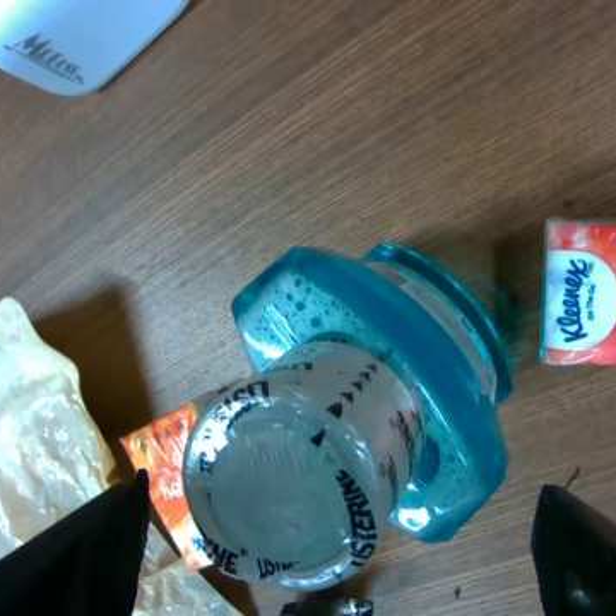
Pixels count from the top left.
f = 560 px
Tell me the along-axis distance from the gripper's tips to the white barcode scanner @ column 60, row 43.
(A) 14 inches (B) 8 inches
B
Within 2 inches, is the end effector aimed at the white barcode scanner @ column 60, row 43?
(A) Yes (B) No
B
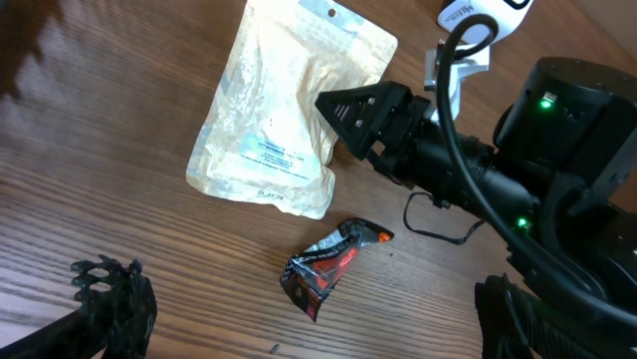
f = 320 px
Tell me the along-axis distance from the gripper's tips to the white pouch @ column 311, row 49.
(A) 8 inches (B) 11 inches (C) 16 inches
B
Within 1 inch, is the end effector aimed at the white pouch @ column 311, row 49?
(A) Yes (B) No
B
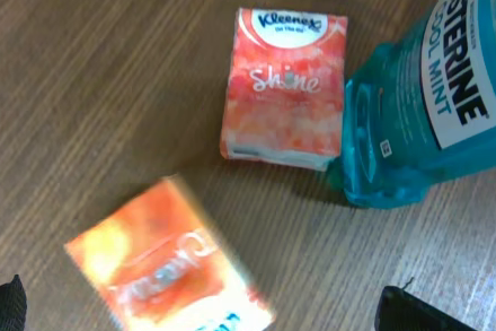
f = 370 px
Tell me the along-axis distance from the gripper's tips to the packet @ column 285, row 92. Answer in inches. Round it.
4 inches
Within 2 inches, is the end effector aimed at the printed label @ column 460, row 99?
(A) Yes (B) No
B
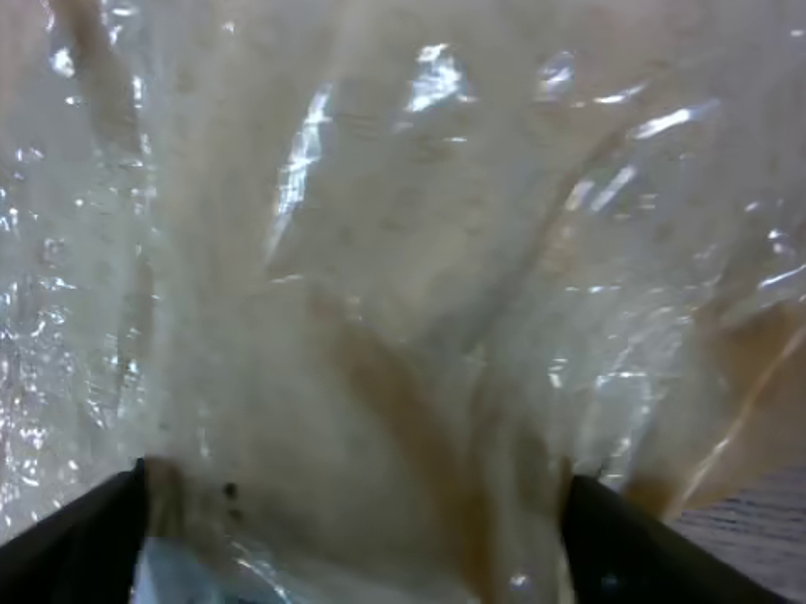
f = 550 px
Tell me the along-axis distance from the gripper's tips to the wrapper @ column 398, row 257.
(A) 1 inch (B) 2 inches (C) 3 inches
A
